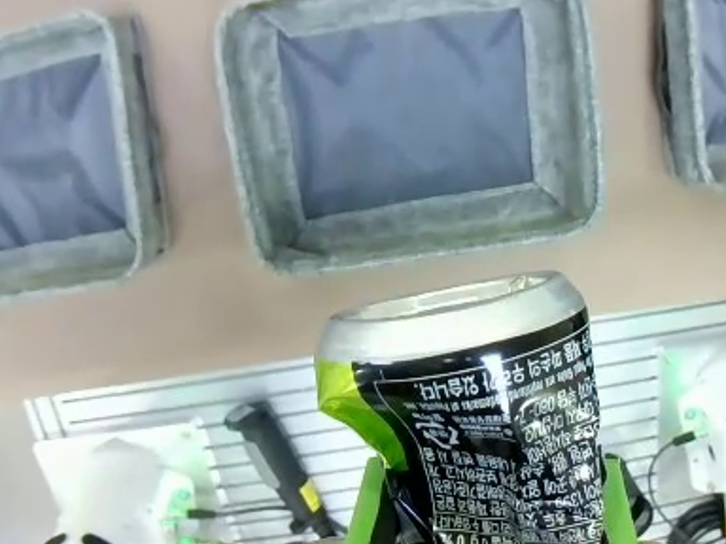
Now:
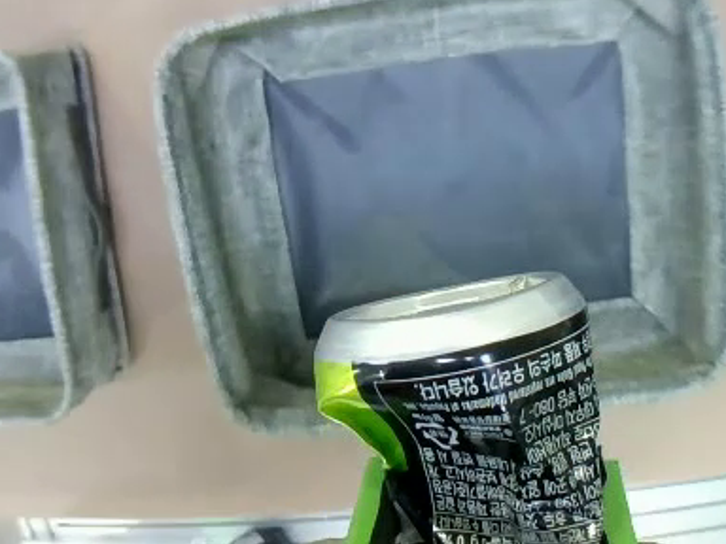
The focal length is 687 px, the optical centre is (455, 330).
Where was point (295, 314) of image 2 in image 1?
[298, 201]
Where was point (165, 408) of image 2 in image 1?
[195, 282]
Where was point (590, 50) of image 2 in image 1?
[502, 14]
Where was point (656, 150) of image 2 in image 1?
[547, 80]
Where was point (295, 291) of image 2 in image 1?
[297, 185]
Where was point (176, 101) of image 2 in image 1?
[227, 49]
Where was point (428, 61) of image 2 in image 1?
[391, 23]
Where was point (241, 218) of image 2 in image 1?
[261, 132]
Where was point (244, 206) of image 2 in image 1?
[264, 124]
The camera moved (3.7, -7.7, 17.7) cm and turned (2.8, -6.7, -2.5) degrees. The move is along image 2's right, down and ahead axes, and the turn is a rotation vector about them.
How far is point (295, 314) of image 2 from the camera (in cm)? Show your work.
Match in image 1: (298, 201)
Lens distortion: small
With the camera's turn undone = (298, 201) rotated by (-2.8, 6.7, 2.5) degrees = (386, 233)
Parallax in x = 386 - 295 = 91 px
Pixels from centre = 386 - 455 = -69 px
Depth = (focal length × move right - pixels from centre × move ahead) / parallax = (687 × 3.7 - (-69) × 17.7) / 91 = (2541.9 - (-1221.3)) / 91 = 3763.2 / 91 = 41.4 cm
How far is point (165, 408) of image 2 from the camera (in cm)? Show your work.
Match in image 1: (195, 282)
Lens distortion: too large to triangulate
Depth by eye ≈ 44.9 cm
